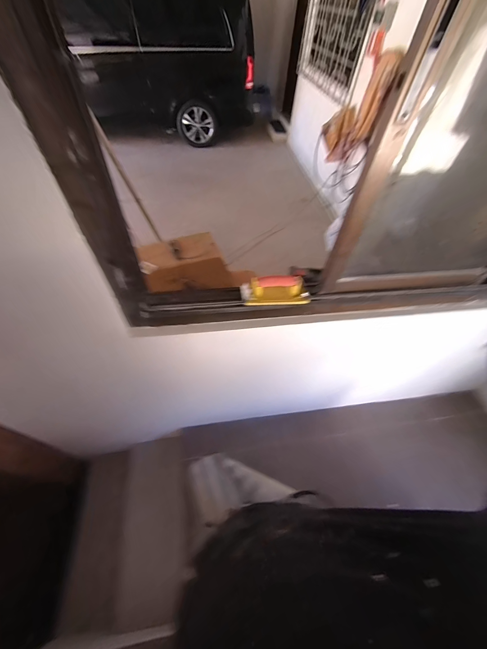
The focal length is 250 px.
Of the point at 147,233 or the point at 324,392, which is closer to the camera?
the point at 324,392

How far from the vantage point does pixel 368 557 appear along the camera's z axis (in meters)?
0.22

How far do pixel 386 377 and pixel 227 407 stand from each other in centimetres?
99.0

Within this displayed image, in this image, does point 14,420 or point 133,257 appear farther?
point 14,420

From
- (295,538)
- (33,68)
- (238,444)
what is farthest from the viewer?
(238,444)

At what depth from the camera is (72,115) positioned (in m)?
0.38

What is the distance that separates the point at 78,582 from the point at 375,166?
7.301ft

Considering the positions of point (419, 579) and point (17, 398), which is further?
point (17, 398)

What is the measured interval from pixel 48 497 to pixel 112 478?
1.213ft

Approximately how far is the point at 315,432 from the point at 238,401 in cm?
52.0

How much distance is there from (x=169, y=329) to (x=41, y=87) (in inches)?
21.25

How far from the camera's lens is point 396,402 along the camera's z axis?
5.122ft

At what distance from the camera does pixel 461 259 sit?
0.86 m

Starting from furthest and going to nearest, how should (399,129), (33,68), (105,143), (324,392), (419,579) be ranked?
(105,143), (324,392), (399,129), (33,68), (419,579)

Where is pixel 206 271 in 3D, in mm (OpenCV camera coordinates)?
(-221, -317, 1510)

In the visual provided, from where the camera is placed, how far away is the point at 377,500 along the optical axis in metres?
1.48

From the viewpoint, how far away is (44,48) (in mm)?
317

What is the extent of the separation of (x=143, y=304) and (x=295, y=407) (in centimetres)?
127.0

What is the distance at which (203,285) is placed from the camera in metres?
1.53

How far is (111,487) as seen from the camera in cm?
148.6

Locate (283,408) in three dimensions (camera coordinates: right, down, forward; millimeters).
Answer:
(255, 536, 1624)

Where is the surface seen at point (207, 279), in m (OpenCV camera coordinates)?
(-0.217, -0.270, 1.519)

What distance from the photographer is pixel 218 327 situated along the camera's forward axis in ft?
2.64
